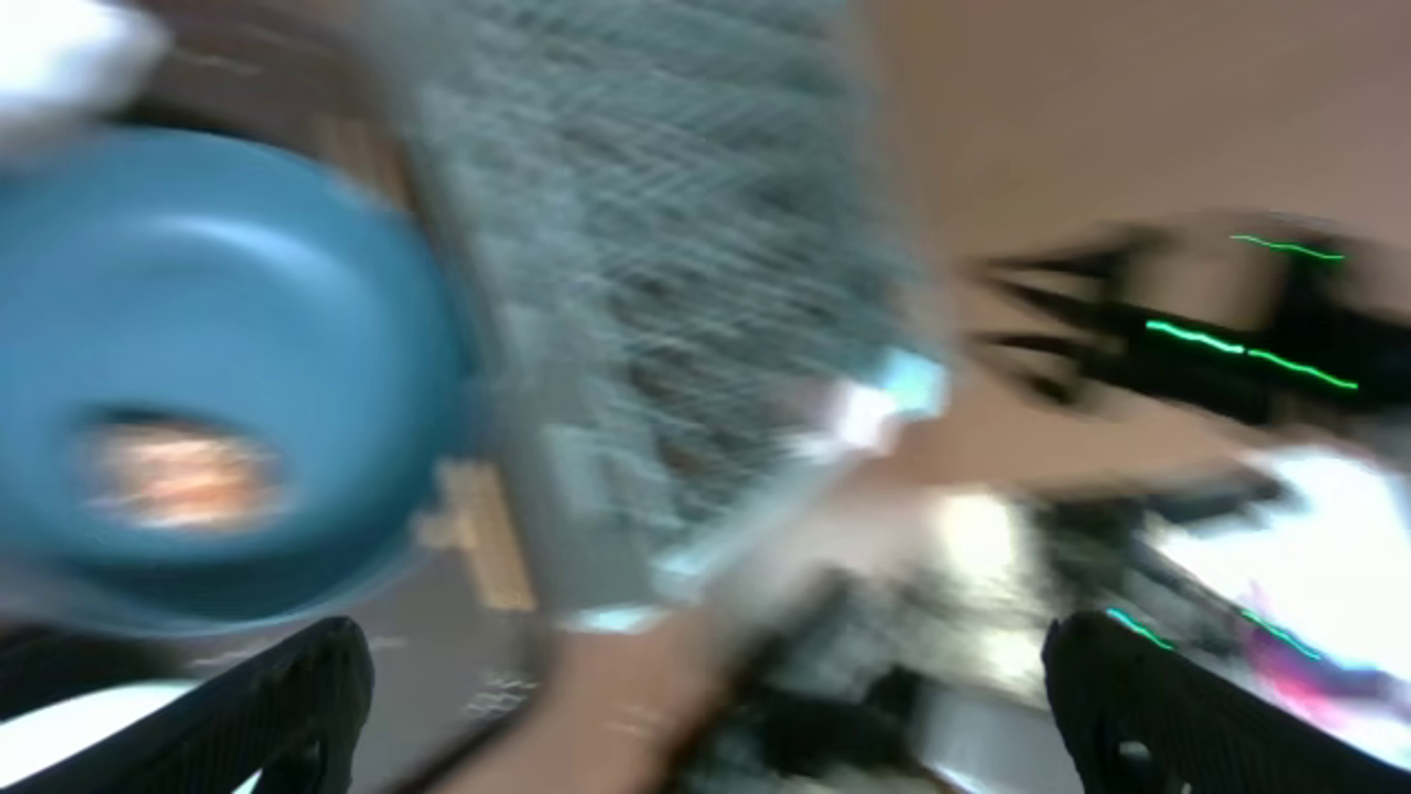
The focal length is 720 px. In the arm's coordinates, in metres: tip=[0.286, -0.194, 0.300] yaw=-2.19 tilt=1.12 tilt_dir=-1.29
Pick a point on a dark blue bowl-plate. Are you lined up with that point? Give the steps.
Dark blue bowl-plate: pixel (228, 298)
Where the gripper would land if it went straight down: (72, 633)
Offset right in the picture ≈ 0.020 m
Offset up in the picture ≈ 0.146 m
Picture right, in the arm's axes = (cos(yaw), sin(yaw)) = (cos(-2.19), sin(-2.19)) = (-0.580, -0.814)
Picture up, in the arm's axes = (-sin(yaw), cos(yaw)) = (0.814, -0.580)
Move = offset right × picture right + offset up × picture up = 0.020 × (-0.580, -0.814) + 0.146 × (0.814, -0.580) = (0.107, -0.101) m
Target = tip + move = (0.286, -0.194) + (0.107, -0.101) = (0.393, -0.295) m
Length of the move = √(0.107² + (-0.101)²) = 0.147 m
Lined up (within 0.02 m)? 0.147 ≥ 0.02, so no
